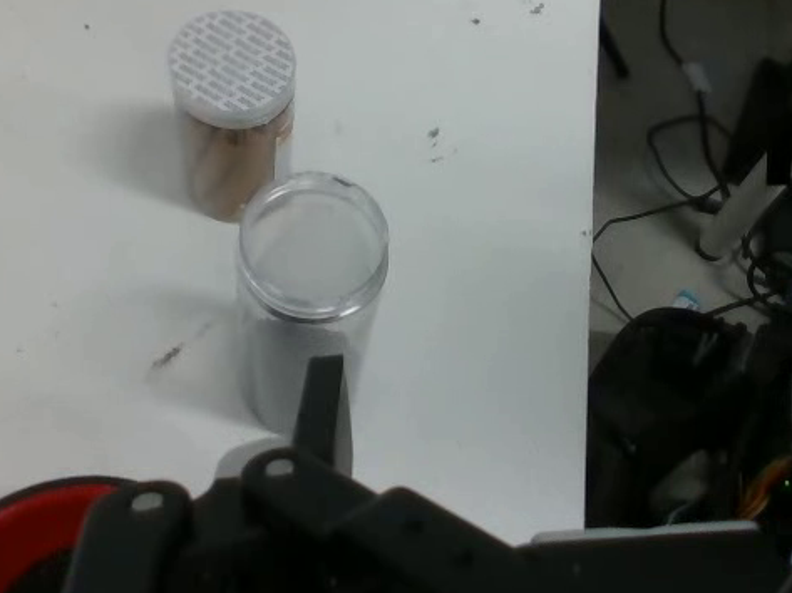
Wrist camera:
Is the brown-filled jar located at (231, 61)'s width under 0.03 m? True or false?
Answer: False
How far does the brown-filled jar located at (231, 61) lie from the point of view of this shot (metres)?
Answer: 0.517 m
